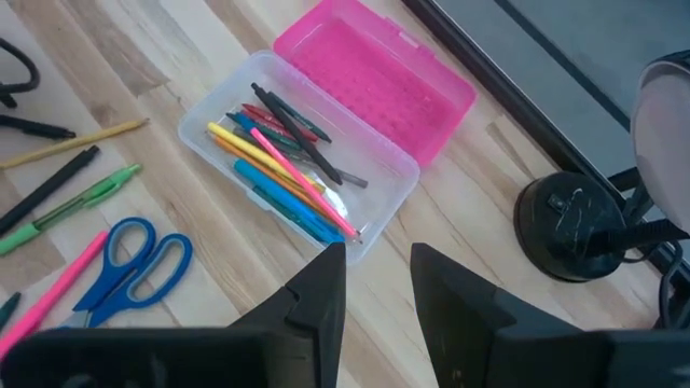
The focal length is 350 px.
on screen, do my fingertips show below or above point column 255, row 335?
In the photo, the fingertips are above point column 255, row 335.
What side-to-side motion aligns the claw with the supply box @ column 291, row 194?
My estimate is 7 centimeters to the left.
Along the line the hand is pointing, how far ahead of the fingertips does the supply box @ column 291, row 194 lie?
About 24 centimeters along the axis.
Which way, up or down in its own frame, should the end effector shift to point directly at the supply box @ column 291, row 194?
The gripper should go down.
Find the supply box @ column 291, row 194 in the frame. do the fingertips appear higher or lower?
The fingertips are lower in the frame.
